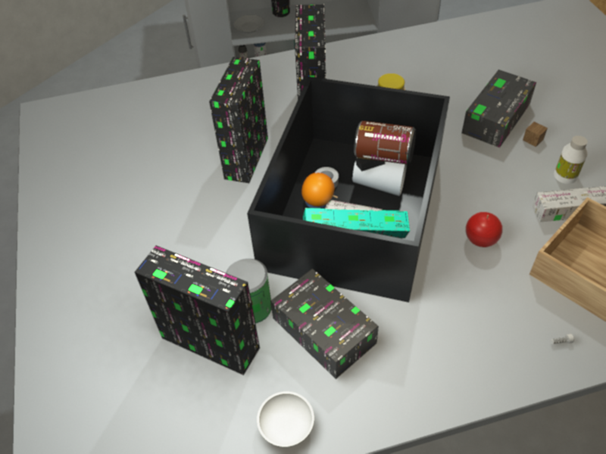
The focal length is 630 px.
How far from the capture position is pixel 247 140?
4.290ft

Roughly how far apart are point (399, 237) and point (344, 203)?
130mm

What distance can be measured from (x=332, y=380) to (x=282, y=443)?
14.0 cm

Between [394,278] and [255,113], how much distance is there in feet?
1.56

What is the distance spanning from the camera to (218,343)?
3.374ft

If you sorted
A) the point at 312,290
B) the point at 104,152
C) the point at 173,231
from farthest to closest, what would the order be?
the point at 104,152 → the point at 173,231 → the point at 312,290

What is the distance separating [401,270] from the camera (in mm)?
1096

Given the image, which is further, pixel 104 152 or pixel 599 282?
pixel 104 152

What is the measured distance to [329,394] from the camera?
41.52 inches

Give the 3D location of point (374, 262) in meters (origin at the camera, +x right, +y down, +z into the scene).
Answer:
(0.126, 0.062, 1.100)

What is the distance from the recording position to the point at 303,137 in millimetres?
1360

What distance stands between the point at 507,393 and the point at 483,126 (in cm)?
62.0

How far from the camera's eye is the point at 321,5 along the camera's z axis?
139.6 cm

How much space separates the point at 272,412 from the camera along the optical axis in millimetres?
1031

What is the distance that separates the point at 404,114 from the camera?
1.33 metres

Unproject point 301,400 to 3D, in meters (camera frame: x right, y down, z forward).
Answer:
(-0.003, 0.285, 1.028)

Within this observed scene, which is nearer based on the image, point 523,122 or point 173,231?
point 173,231

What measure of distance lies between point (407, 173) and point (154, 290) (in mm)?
638

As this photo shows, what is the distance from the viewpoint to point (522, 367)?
3.520 ft

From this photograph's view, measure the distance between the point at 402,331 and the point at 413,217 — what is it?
0.27 m

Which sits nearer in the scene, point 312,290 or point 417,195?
point 312,290

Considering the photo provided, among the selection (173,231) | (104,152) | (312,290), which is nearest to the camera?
(312,290)

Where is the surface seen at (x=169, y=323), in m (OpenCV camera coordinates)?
(-0.227, 0.164, 1.065)
